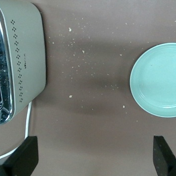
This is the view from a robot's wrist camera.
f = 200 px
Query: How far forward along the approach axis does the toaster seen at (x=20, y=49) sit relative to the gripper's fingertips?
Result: 22.8 centimetres.
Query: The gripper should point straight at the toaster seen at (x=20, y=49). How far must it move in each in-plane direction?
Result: 16.3 centimetres to the left; 7.5 centimetres up.
